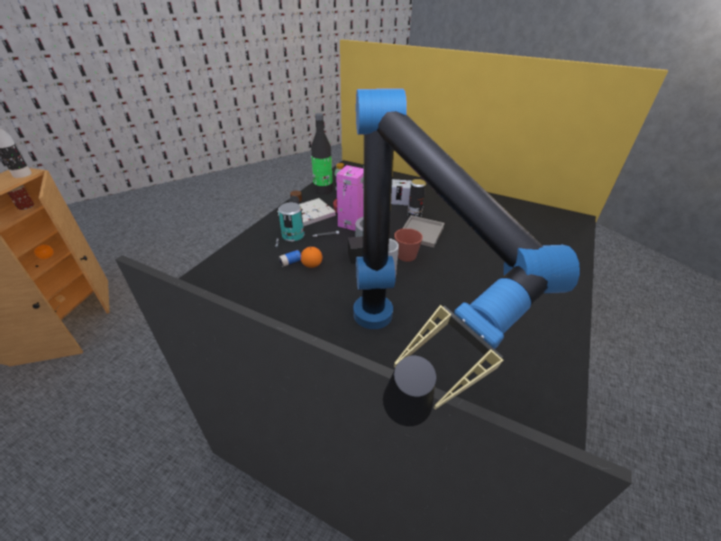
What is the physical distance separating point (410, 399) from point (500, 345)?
54.1 centimetres

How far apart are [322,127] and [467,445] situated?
1.14 m

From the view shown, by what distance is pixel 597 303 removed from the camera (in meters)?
2.28

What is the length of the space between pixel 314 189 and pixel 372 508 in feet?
3.66

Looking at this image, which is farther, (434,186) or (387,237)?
(387,237)

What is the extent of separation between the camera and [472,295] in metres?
1.06

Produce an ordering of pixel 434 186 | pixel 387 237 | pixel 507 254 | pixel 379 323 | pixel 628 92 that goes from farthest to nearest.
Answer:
1. pixel 628 92
2. pixel 379 323
3. pixel 387 237
4. pixel 434 186
5. pixel 507 254

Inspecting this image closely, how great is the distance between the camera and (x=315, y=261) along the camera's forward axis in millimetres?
1110

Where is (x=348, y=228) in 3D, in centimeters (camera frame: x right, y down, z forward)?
(-4.3, -14.7, 131.2)

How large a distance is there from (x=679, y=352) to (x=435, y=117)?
1825 millimetres

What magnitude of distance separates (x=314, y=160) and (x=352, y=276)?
22.02 inches

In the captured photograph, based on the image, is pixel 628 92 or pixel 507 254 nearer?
pixel 507 254

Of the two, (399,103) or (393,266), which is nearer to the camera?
(399,103)

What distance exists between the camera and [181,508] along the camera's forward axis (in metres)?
1.40

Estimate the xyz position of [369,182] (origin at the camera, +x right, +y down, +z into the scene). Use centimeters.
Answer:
(1.7, -17.5, 74.7)

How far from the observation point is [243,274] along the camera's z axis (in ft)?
3.65

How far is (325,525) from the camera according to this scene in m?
1.36

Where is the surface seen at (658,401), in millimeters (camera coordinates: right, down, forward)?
(1406, 619, 1766)

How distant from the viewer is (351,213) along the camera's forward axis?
49.93 inches

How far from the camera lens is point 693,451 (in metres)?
1.58

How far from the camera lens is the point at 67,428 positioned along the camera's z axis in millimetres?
1628

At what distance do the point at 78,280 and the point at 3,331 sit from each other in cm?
67.0

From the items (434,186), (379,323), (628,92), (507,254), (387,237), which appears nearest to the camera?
(507,254)
